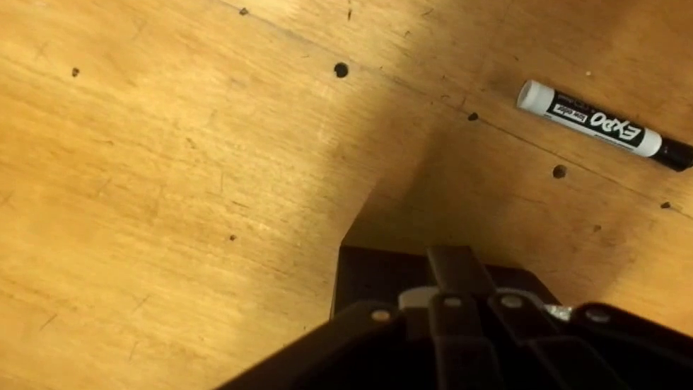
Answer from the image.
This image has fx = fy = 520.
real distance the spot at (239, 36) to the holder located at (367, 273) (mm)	167
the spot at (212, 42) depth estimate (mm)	330
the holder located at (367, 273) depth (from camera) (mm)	312
